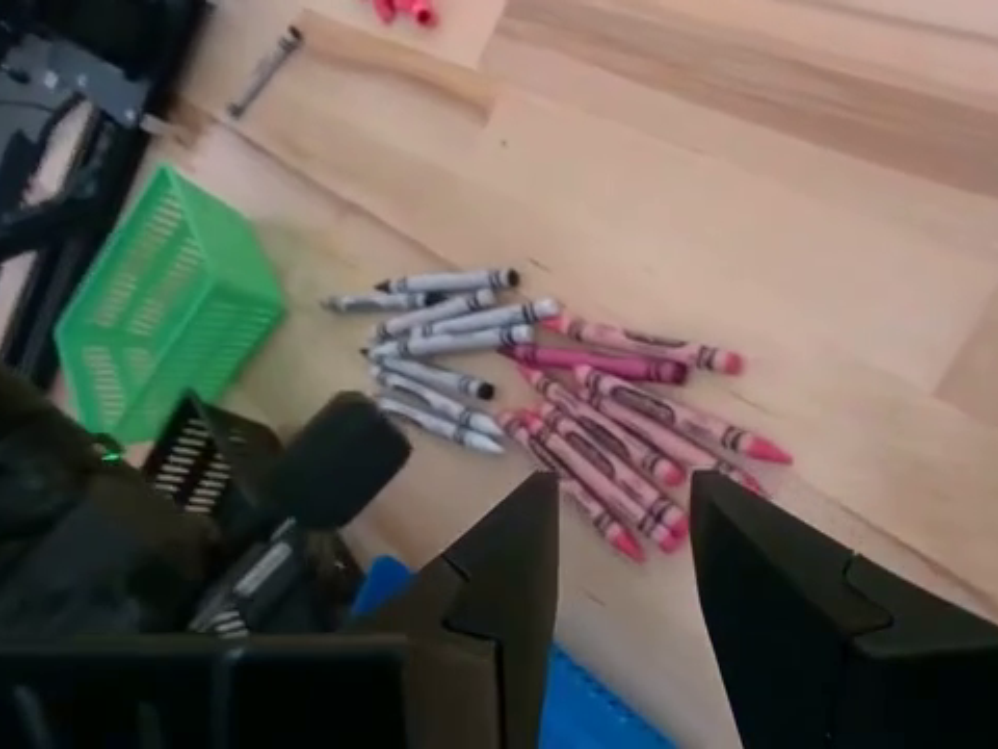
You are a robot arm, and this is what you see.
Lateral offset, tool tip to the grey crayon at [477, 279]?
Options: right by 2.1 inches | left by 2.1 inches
left by 2.1 inches
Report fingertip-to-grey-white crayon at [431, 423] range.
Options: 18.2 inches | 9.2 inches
9.2 inches
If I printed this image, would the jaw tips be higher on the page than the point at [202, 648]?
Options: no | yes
yes
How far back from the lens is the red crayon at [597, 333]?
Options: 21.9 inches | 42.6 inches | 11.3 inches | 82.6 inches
11.3 inches
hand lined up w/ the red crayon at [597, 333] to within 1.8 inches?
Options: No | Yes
Yes
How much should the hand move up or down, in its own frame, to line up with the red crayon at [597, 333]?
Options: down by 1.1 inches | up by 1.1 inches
down by 1.1 inches
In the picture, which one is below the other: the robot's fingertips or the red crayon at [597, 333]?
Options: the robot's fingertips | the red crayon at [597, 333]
the robot's fingertips
